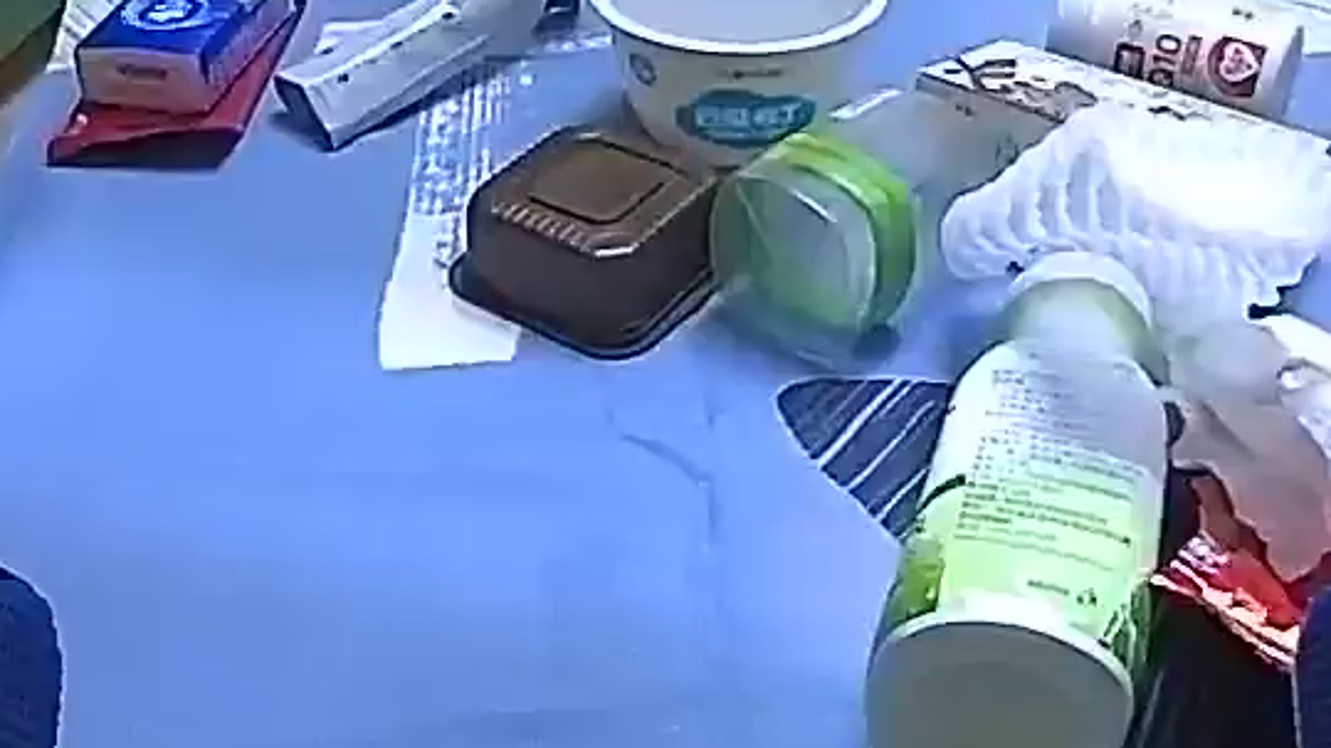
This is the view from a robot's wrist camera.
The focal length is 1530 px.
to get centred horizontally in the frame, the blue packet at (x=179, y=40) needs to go right.
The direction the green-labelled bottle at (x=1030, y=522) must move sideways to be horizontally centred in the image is left.
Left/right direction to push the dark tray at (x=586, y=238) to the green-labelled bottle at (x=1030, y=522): right.
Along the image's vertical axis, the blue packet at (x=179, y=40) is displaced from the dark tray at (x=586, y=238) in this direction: up.
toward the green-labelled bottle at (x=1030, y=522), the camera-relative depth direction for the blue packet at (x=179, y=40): closer
